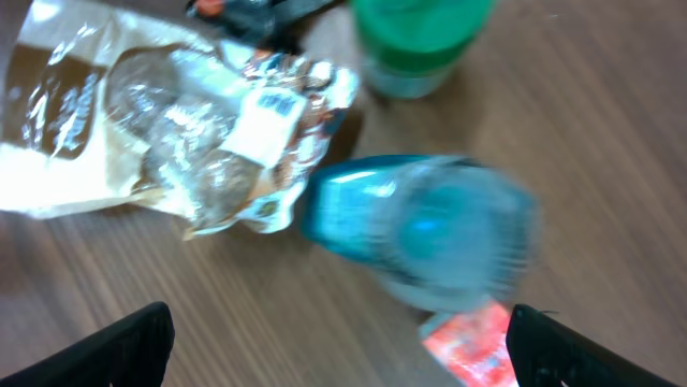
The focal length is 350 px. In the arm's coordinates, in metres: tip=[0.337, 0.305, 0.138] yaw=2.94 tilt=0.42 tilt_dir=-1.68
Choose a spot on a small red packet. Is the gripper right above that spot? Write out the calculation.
Small red packet: pixel (471, 344)
Going straight down, the gripper lands at: (349, 240)
Error right in the image: about 0.074 m
Error up in the image: about -0.055 m
Image right, in the arm's axes = (cos(yaw), sin(yaw)) = (cos(2.94), sin(2.94)) = (-0.980, 0.200)
Image up, in the arm's axes = (-sin(yaw), cos(yaw)) = (-0.200, -0.980)
Move = error right * image right + error up * image up = 0.074 * (-0.980, 0.200) + (-0.055) * (-0.200, -0.980) = (-0.062, 0.069) m
Target = tip + move = (0.337, 0.305) + (-0.062, 0.069) = (0.275, 0.374) m
Length of the move = sqrt((-0.062)^2 + 0.069^2) = 0.093 m
Lined up (within 0.02 m)? 0.093 >= 0.02, so no
